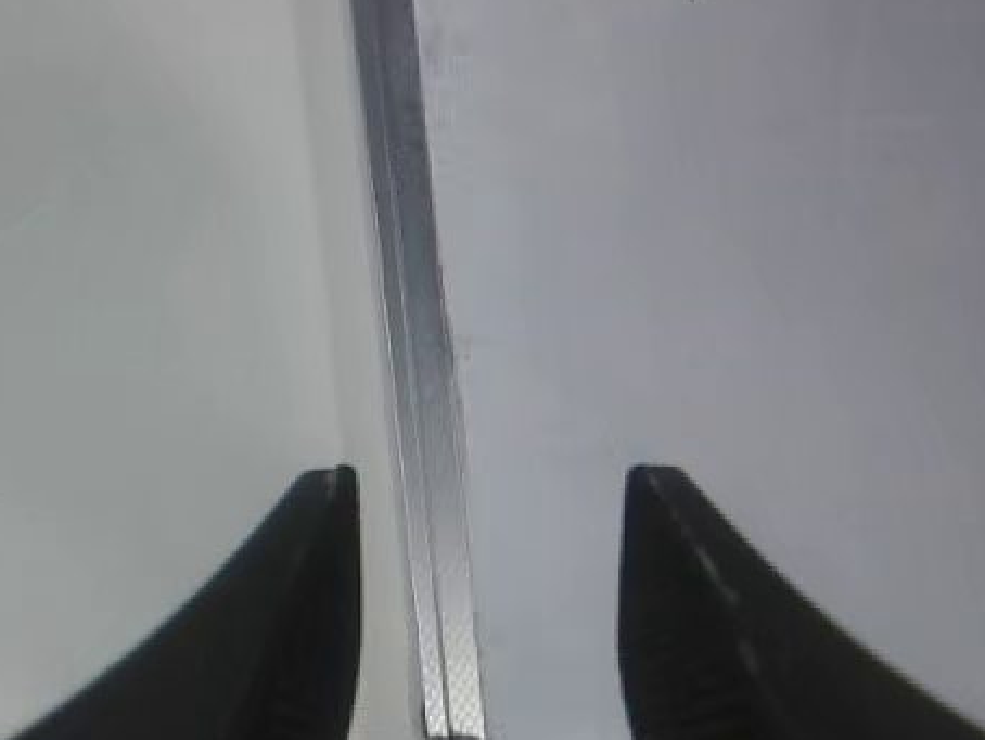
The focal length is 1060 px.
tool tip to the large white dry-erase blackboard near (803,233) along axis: 0.210 m
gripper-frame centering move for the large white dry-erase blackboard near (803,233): Right: 0.097 m and down: 0.033 m
